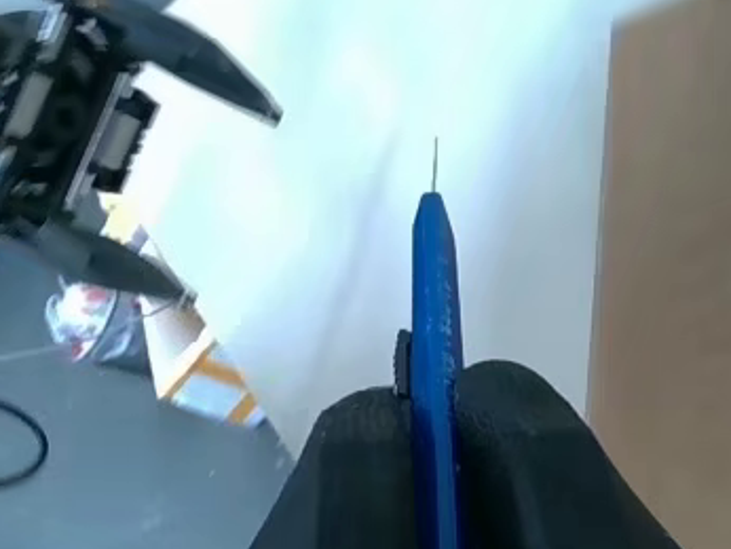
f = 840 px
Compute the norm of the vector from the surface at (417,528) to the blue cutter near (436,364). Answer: I get 24 millimetres.
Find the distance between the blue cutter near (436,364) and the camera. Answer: That's 88 millimetres.
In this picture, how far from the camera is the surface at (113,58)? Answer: 282 millimetres from the camera.
